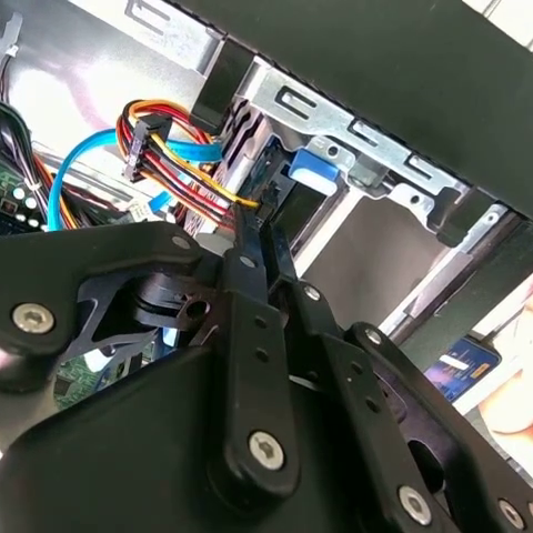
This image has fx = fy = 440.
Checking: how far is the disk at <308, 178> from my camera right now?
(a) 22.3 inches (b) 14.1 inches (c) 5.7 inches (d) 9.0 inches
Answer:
(c) 5.7 inches
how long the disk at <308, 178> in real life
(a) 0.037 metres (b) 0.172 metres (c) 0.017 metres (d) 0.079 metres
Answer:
(c) 0.017 metres
